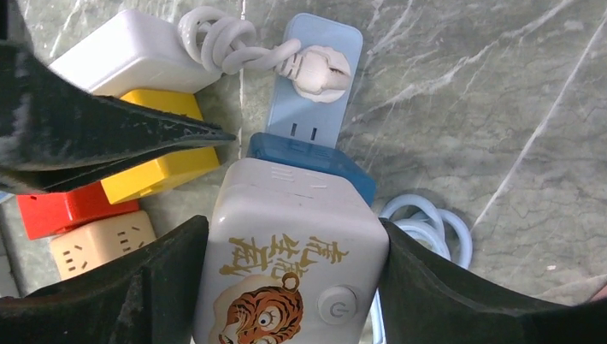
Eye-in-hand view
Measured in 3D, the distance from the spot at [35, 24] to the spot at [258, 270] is 35.2 cm.
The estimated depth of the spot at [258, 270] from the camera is 11.3 cm.
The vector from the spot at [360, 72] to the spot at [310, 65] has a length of 5.7 cm.
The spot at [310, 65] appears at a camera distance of 19.3 cm.
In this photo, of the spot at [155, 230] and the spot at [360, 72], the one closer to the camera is the spot at [360, 72].
